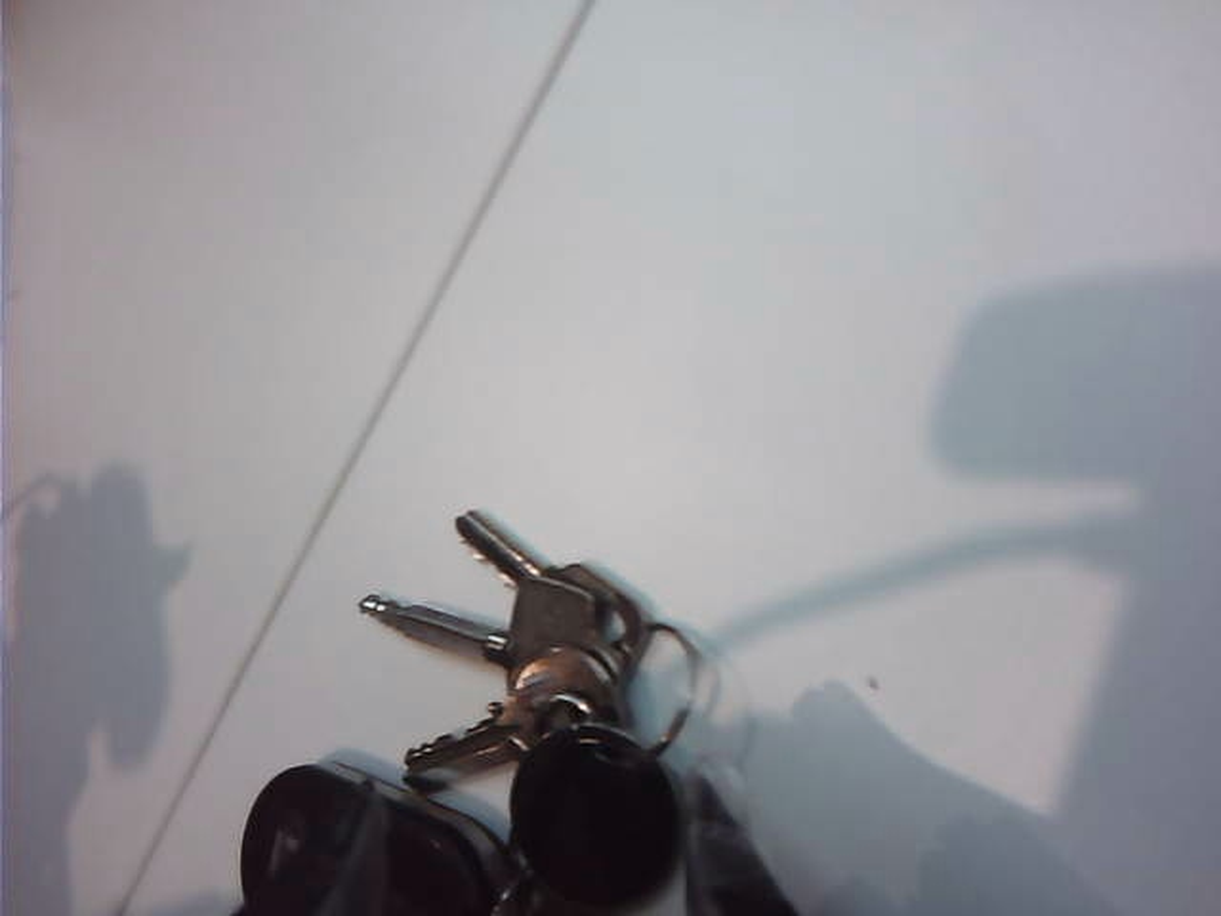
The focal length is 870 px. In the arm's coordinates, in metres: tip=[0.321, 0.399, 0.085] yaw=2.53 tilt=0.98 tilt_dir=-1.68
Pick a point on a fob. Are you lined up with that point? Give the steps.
Fob: at (365, 848)
Spot straight below the gripper: (733, 770)
Gap right in the image ~ -0.009 m
Gap up in the image ~ -0.004 m
Image right, in the arm's axes = (cos(yaw), sin(yaw)) = (cos(2.53), sin(2.53)) = (-0.819, 0.574)
Image up, in the arm's axes = (-sin(yaw), cos(yaw)) = (-0.574, -0.819)
Move = gap right * image right + gap up * image up = -0.009 * (-0.819, 0.574) + (-0.004) * (-0.574, -0.819) = (0.010, -0.002) m
Goal = tip + move = (0.321, 0.399) + (0.010, -0.002) = (0.331, 0.397) m
Distance to move = sqrt(0.010**2 + (-0.002)**2) = 0.010 m
Lined up (within 0.02 m)? 0.010 < 0.02, so yes
